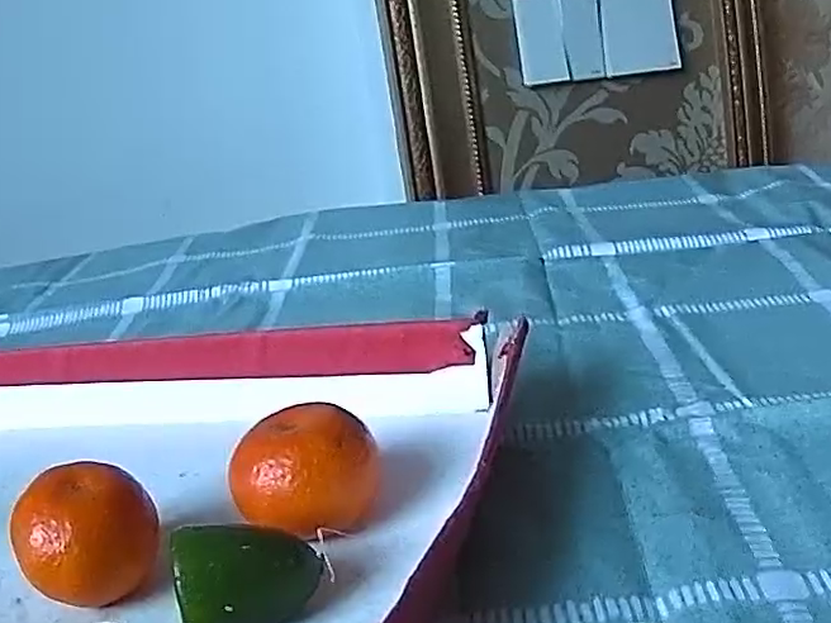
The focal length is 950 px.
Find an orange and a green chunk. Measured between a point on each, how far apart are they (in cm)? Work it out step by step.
Orange: at (86, 528), depth ≈ 25.4 cm
Green chunk: at (242, 579), depth ≈ 23.6 cm
Offset in the image plane ≈ 4.8 cm
Depth offset = 25.4 − 23.6 = 1.8 cm
Straight-line distance = √(offset in the image plane² + depth offset²) = √(4.8² + 1.8²) = 5.1 cm
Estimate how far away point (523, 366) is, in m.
0.383
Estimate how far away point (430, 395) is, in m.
0.346
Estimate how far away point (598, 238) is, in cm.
53.3
